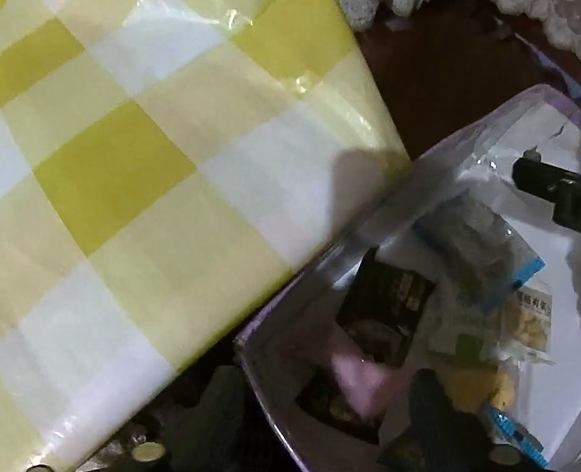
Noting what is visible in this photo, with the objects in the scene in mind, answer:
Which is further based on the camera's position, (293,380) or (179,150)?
(293,380)

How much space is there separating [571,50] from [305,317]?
1.497 meters

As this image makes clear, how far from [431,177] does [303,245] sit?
13.5cm

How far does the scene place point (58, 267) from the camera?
136 mm

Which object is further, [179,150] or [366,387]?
[366,387]

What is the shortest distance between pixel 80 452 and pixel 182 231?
9.3 centimetres

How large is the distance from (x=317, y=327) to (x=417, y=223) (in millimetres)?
114

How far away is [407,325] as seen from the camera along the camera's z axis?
267 mm

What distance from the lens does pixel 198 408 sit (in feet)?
0.315

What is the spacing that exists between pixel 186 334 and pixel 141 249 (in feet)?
0.118

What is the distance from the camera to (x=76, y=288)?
5.29 inches

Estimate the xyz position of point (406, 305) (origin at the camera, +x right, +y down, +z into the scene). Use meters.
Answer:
(0.082, 0.049, 0.273)

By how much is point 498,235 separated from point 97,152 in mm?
294

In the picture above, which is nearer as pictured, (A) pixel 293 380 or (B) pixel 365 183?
(B) pixel 365 183

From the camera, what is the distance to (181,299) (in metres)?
0.138

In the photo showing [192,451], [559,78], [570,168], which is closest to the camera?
[192,451]

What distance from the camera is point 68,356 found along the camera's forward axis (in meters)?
0.125

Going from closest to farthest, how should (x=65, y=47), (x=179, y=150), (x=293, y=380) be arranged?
(x=179, y=150)
(x=65, y=47)
(x=293, y=380)

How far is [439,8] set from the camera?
1.323m

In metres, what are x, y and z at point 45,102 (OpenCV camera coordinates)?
(-0.124, -0.069, 0.166)

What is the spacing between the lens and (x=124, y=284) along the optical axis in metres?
0.137

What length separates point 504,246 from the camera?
294 mm

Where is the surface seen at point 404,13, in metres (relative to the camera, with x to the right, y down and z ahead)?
(0.316, -0.661, 1.012)
